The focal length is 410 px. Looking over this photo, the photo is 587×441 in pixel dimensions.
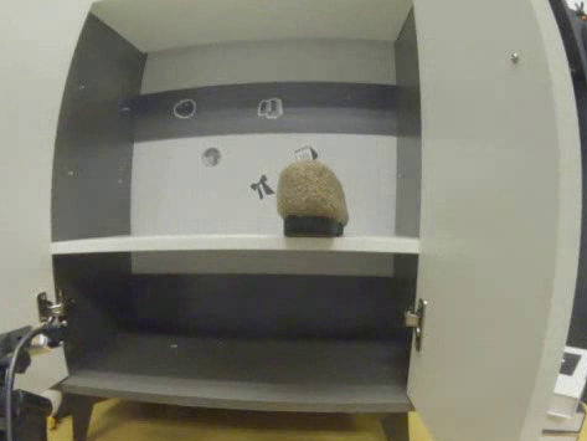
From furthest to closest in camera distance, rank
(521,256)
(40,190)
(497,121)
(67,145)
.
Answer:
(67,145) → (40,190) → (497,121) → (521,256)

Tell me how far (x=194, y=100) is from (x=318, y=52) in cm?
25.0

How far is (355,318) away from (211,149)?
1.436ft

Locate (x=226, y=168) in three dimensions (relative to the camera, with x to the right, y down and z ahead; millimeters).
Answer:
(-120, -111, 712)

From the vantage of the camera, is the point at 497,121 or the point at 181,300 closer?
the point at 497,121

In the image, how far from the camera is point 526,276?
19.6cm

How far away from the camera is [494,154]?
0.243m

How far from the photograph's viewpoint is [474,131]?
0.277 metres

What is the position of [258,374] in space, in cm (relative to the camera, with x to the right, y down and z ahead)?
(-4.8, 22.4, 47.8)

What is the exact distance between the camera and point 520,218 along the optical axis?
208mm

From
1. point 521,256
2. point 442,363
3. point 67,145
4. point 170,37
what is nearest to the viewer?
point 521,256

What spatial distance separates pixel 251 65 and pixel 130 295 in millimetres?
543

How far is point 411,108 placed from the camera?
553 mm

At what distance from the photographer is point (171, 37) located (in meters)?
0.671

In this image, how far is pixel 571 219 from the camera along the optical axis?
16.5 cm

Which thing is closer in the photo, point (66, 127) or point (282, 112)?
point (66, 127)

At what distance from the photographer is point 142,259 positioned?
0.716 meters

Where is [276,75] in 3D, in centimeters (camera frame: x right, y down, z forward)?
(-3.6, -31.8, 70.7)

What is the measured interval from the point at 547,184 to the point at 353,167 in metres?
0.521

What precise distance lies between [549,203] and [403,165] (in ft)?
1.478

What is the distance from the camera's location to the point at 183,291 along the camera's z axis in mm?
708

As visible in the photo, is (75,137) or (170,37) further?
(170,37)

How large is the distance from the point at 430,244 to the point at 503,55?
0.226 meters
